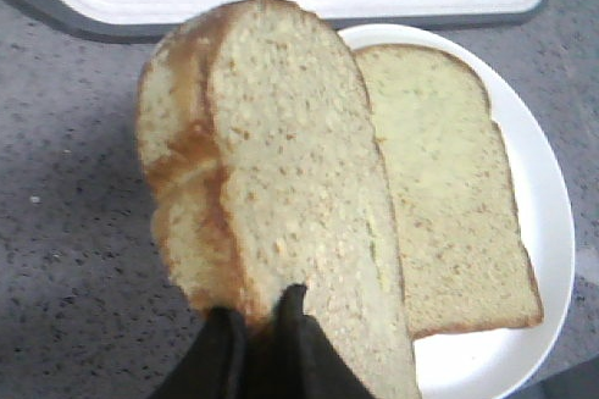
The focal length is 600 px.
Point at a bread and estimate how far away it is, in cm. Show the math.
Location: (469, 277)
Opposite edges: (422, 48), (478, 330)
Apparent span = √((478 - 422)² + (330 - 48)²) = 288 px
Actual span ≈ 13.9 cm
Depth = focal length · actual span / apparent span = 600 · 13.9 / 288 = 29.0 cm
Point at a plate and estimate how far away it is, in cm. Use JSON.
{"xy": [469, 370], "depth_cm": 28.5}
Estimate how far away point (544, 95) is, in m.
0.36
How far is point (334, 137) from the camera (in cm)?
14.9
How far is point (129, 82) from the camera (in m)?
0.26
